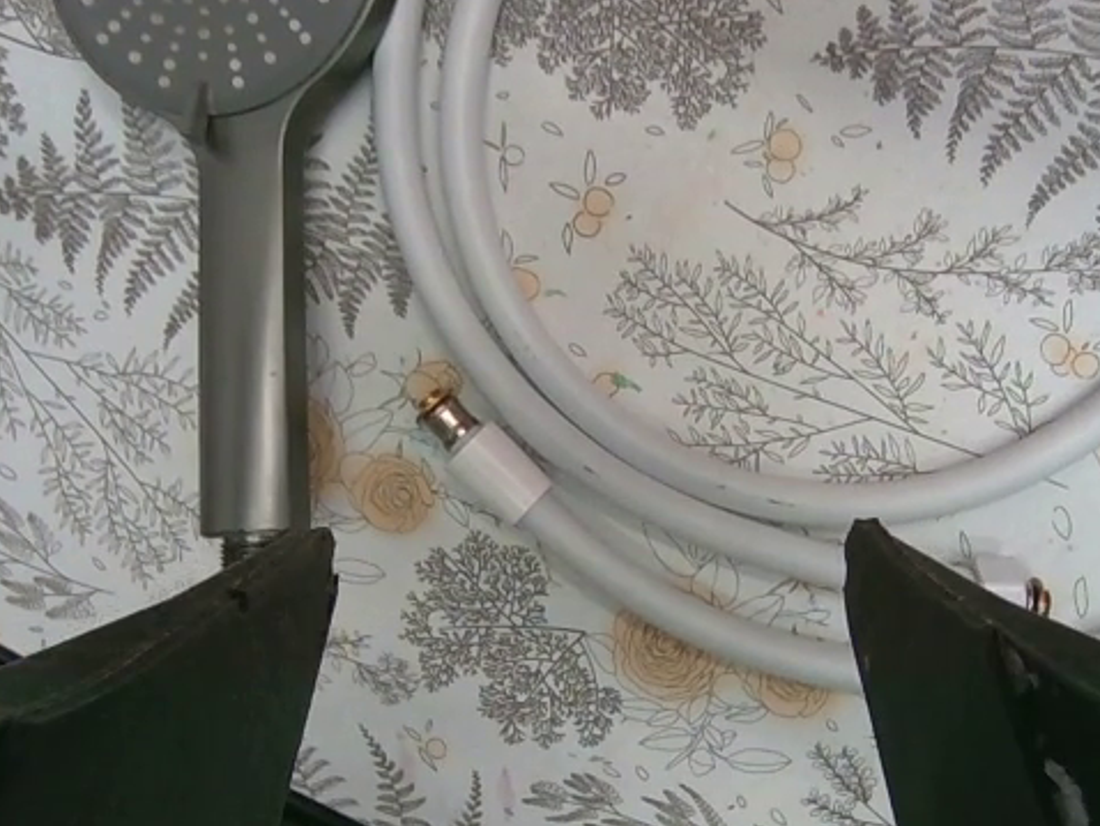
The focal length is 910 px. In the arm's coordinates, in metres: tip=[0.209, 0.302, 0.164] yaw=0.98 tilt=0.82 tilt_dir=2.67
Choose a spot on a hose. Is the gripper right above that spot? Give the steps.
Hose: pixel (726, 507)
Where the gripper would land: (651, 469)
Gap right in the picture ≈ 0.024 m
Gap up in the picture ≈ -0.012 m
Picture right, in the arm's axes = (cos(yaw), sin(yaw)) = (cos(0.98), sin(0.98)) = (0.557, 0.830)
Picture up, in the arm's axes = (-sin(yaw), cos(yaw)) = (-0.830, 0.557)
Move = gap right · picture right + gap up · picture up = 0.024 · (0.557, 0.830) + (-0.012) · (-0.830, 0.557) = (0.023, 0.013) m
Target = tip + move = (0.209, 0.302) + (0.023, 0.013) = (0.232, 0.315) m
Length of the move = √(0.023² + 0.013²) = 0.026 m
Lined up (within 0.02 m)? 0.026 ≥ 0.02, so no
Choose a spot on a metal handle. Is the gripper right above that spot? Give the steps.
Metal handle: pixel (251, 293)
Where the gripper would land: (651, 469)
Gap right in the picture ≈ -0.118 m
Gap up in the picture ≈ 0.054 m
Picture right, in the arm's axes = (cos(yaw), sin(yaw)) = (cos(0.98), sin(0.98)) = (0.557, 0.830)
Picture up, in the arm's axes = (-sin(yaw), cos(yaw)) = (-0.830, 0.557)
Move = gap right · picture right + gap up · picture up = -0.118 · (0.557, 0.830) + 0.054 · (-0.830, 0.557) = (-0.111, -0.068) m
Target = tip + move = (0.209, 0.302) + (-0.111, -0.068) = (0.098, 0.234) m
Length of the move = √((-0.111)² + (-0.068)²) = 0.130 m
Lined up (within 0.02 m)? 0.130 ≥ 0.02, so no
